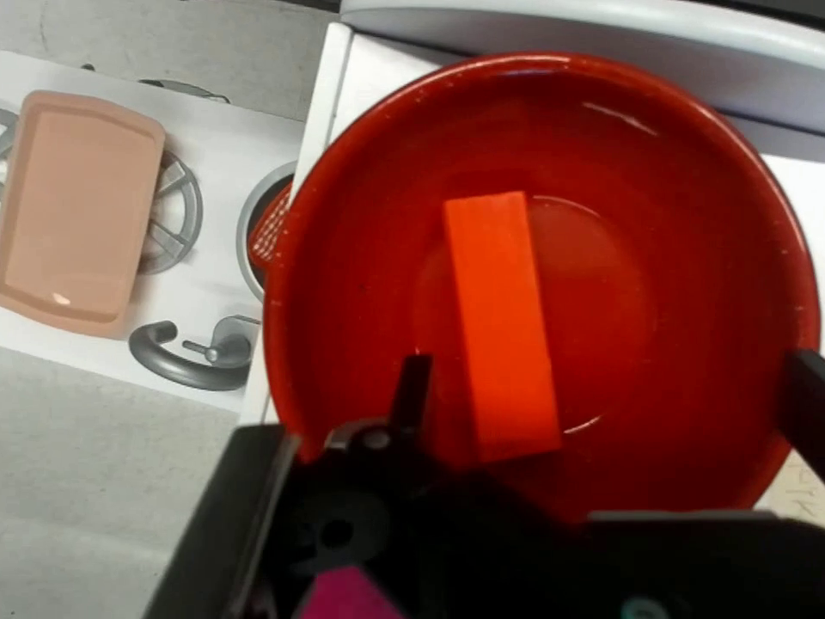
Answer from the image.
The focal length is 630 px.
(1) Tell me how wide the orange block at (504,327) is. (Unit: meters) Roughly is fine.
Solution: 0.03 meters.
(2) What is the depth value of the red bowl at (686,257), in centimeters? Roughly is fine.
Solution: 20 centimeters.
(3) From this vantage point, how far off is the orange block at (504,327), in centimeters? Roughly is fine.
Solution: 22 centimeters.
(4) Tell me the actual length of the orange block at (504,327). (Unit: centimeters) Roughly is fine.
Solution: 9 centimeters.
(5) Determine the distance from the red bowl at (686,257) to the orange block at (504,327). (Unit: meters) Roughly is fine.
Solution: 0.06 meters.
